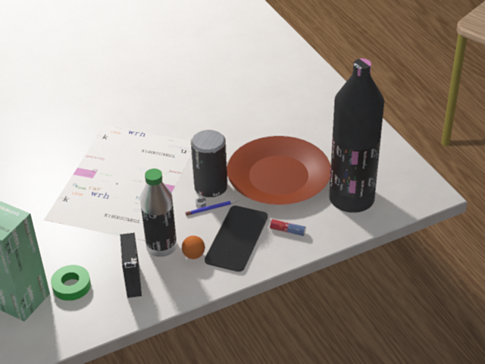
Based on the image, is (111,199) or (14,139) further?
(14,139)

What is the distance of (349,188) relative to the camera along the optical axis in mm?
1724

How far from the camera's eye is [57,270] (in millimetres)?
1646

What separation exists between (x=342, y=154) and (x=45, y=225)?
573 mm

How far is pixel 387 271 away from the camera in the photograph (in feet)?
8.827

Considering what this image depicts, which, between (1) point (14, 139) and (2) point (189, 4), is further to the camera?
(2) point (189, 4)

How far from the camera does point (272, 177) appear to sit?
1837 mm

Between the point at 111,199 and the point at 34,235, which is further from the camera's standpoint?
the point at 111,199

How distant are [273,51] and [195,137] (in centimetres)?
50.3

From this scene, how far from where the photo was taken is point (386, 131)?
1.942 meters

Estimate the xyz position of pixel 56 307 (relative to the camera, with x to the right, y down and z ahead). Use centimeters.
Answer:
(-32.1, 21.6, 160.7)

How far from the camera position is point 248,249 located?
1689 millimetres

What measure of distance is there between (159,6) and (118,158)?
58.5 cm

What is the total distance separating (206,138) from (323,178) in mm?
247

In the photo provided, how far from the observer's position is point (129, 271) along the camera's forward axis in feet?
5.169

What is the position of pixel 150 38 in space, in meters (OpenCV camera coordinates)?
(-0.220, -0.342, 2.222)

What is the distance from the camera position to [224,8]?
231.3cm
